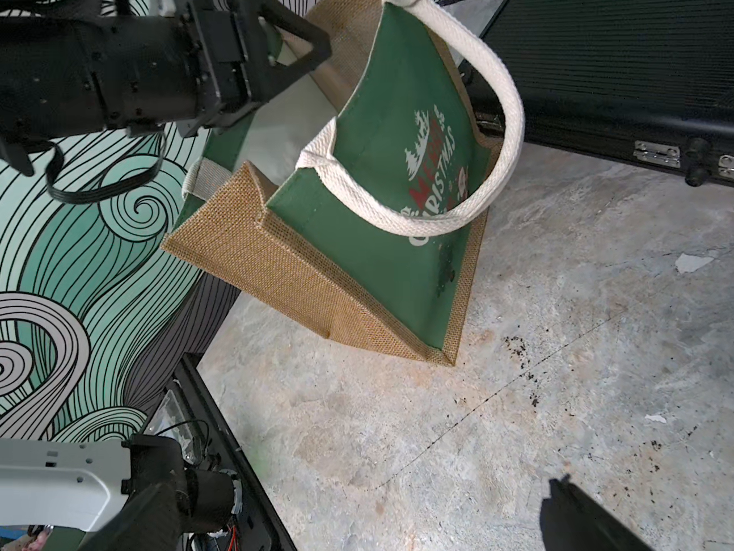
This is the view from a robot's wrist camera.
Is the black case near <678, 61> within 26 cm of the gripper's fingertips in a straight line?
A. Yes B. No
-> B. No
The canvas bag near <353, 247> needs to end up where the black case near <678, 61> is; how far left/right, up/down and forward/back should it go by the camera's axes?
A. right: 24.7 cm, up: 13.4 cm, forward: 1.4 cm B. left: 24.7 cm, down: 13.4 cm, forward: 1.4 cm C. right: 24.7 cm, down: 13.4 cm, forward: 1.4 cm D. left: 24.7 cm, up: 13.4 cm, forward: 1.4 cm
-> A. right: 24.7 cm, up: 13.4 cm, forward: 1.4 cm
